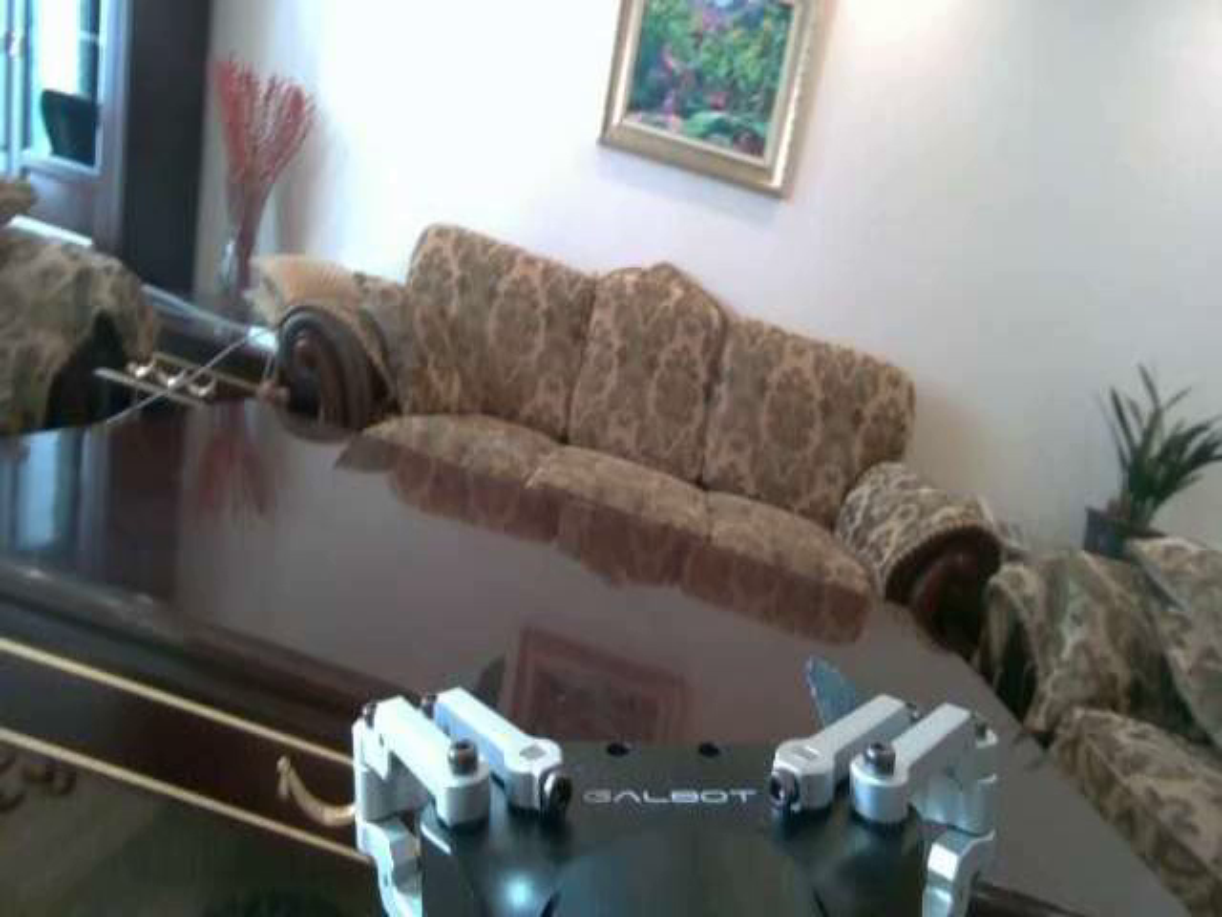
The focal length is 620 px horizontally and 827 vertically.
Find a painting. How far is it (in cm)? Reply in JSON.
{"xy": [711, 75], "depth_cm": 261.6}
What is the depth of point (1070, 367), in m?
2.608
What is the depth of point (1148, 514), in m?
2.379
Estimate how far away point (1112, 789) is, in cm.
125.8
